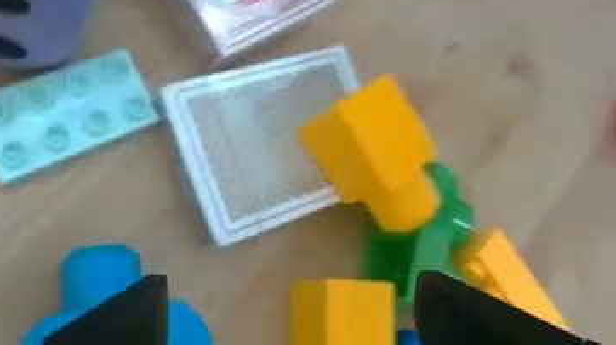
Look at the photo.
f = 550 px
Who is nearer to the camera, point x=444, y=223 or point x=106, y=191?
Point x=106, y=191.

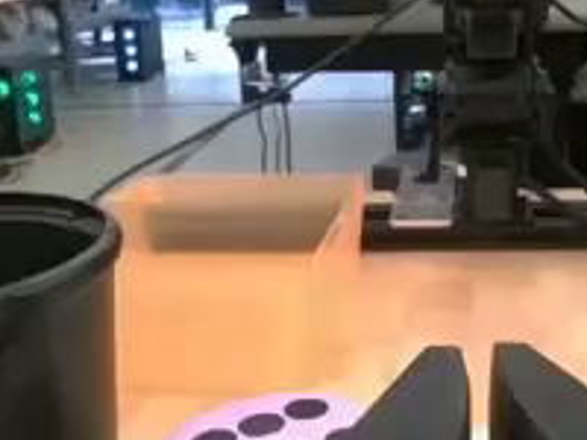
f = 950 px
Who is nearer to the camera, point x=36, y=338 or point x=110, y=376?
Point x=36, y=338.

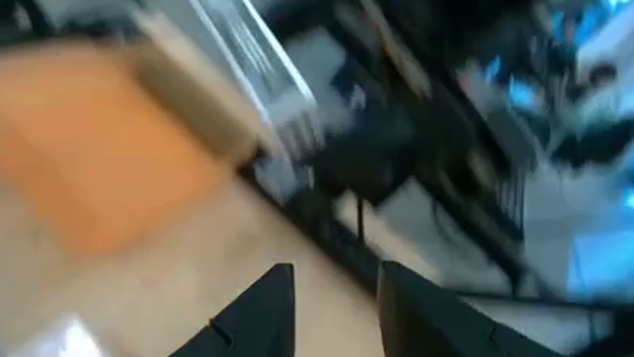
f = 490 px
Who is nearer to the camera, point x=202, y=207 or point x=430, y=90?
Point x=430, y=90.

